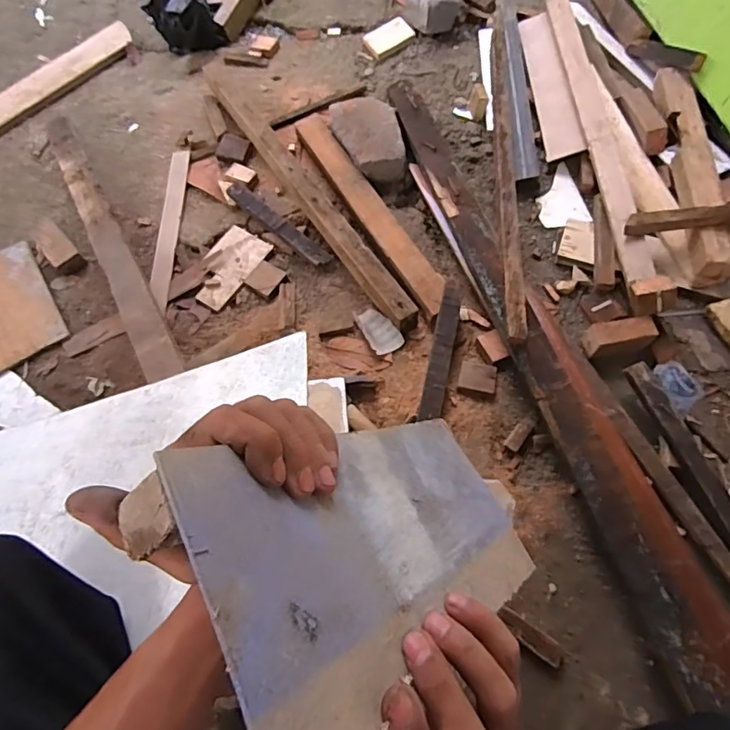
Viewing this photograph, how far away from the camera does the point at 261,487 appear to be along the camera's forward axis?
0.24 metres

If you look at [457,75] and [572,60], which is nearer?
[572,60]

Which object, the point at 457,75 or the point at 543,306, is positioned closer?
the point at 543,306

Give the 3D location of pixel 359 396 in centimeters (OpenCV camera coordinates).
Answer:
(-1.0, 5.2, 86.0)

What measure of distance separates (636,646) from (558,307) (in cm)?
54.4

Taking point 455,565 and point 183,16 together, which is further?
point 183,16

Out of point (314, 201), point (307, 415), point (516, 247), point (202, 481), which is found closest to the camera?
point (202, 481)

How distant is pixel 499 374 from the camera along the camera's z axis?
2.911 feet

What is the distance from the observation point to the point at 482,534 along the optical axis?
0.36m

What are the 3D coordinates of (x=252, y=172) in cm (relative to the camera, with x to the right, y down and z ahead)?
(-24.0, -41.1, 110.2)

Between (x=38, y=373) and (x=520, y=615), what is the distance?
2.944 feet

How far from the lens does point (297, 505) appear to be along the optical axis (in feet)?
0.81

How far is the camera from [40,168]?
1162 mm

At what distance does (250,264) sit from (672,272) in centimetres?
79.1

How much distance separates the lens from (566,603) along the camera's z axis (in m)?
0.72

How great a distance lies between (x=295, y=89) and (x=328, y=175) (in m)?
0.32

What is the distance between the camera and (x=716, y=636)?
2.239 ft

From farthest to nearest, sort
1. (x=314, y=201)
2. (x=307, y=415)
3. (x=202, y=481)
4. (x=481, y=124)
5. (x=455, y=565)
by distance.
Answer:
(x=481, y=124) > (x=314, y=201) > (x=455, y=565) > (x=307, y=415) > (x=202, y=481)

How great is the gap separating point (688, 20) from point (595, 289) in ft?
2.17

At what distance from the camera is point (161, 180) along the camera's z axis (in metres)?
1.14

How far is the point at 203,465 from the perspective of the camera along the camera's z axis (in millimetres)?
217

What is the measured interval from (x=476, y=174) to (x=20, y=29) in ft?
4.42

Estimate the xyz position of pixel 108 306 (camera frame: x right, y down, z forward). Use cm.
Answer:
(-49.2, -11.1, 99.0)
